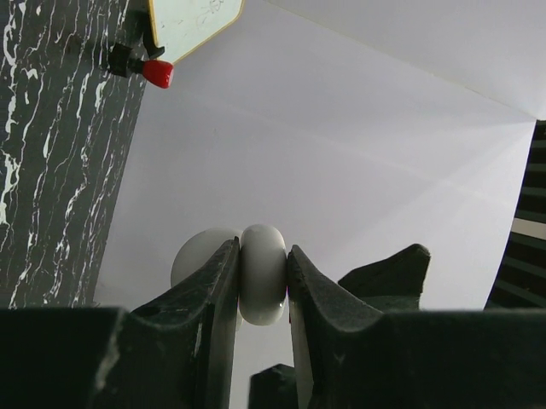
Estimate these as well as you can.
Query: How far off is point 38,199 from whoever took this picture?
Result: 0.339 metres
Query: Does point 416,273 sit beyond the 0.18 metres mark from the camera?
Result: Yes
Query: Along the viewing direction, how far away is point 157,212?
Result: 0.718 metres
